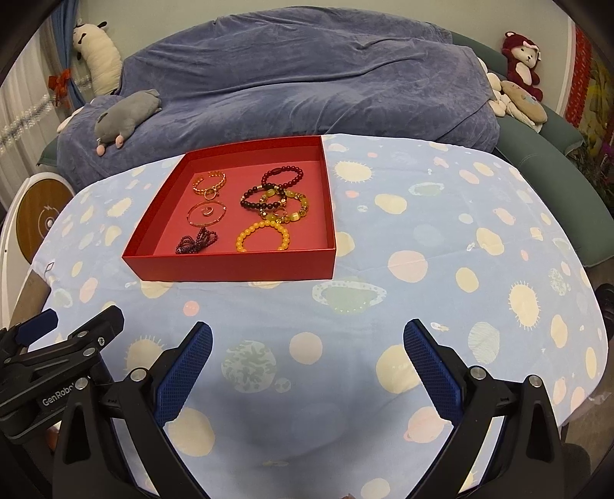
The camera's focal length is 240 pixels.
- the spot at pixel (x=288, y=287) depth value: 241 millimeters
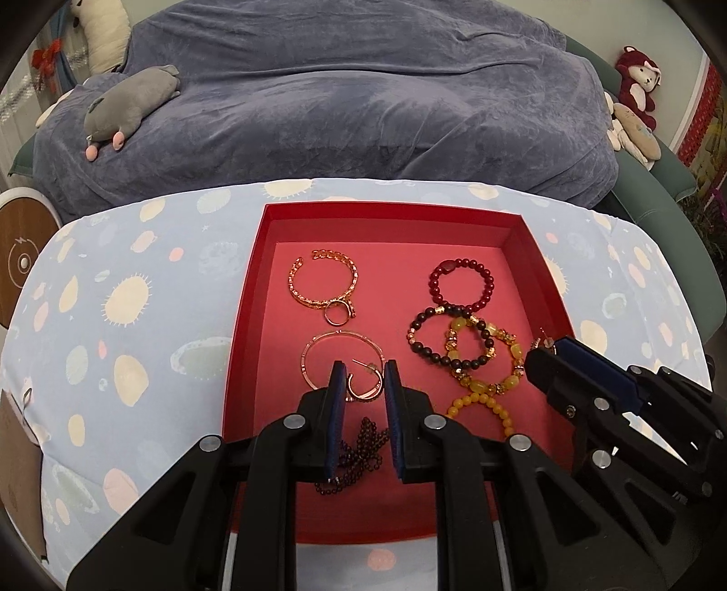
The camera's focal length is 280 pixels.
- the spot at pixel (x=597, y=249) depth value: 301 millimeters
